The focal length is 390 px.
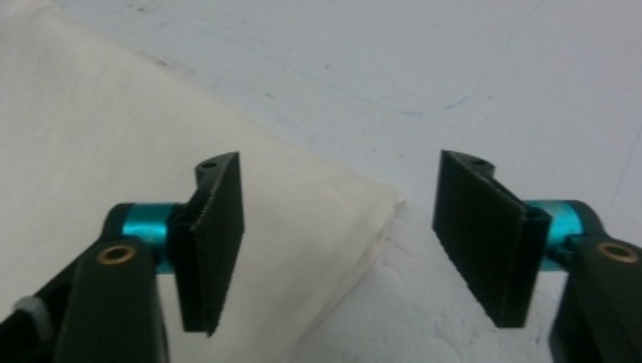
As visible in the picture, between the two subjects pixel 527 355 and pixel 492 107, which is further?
pixel 492 107

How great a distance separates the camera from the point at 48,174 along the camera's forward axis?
172mm

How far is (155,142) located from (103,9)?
166 millimetres

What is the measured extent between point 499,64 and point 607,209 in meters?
0.10

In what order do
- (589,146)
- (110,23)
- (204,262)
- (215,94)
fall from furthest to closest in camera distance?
(110,23), (215,94), (589,146), (204,262)

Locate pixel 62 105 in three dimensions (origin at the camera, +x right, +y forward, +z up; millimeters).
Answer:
(-142, 203, 42)

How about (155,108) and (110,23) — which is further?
(110,23)

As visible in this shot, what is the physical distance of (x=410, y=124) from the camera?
0.622 ft

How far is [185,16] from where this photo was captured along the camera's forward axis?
26.2 centimetres

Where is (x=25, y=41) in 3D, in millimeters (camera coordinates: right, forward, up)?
(-192, 239, 91)

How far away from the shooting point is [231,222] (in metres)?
0.09

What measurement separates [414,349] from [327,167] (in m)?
0.08

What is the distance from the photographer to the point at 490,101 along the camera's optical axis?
0.20 m

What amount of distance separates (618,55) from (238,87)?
0.673 ft

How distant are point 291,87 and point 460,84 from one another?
8.9 centimetres

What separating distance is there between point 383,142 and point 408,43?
0.268 feet

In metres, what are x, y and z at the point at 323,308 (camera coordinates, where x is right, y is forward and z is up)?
(0.001, 0.136, -0.045)

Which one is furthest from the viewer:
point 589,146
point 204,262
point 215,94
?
point 215,94

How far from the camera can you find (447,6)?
25.3cm

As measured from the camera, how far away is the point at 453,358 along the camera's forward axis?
0.12 meters

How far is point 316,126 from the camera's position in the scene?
0.19 m

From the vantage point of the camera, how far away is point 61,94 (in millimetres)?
209
